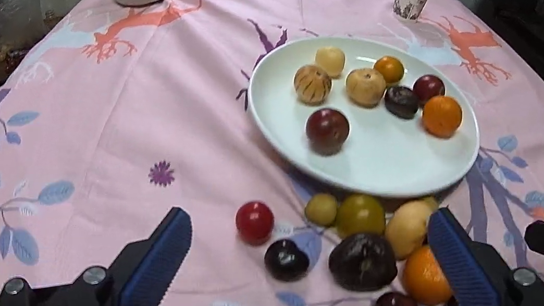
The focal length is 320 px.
Q: After a vertical flip of this frame, where would the white plate at (387, 156) appear: left or right?
A: right
Q: If the photo were mistakenly rotated 180 degrees and then flipped top-to-bottom, which side of centre would the white plate at (387, 156) be on, right or left?
A: left
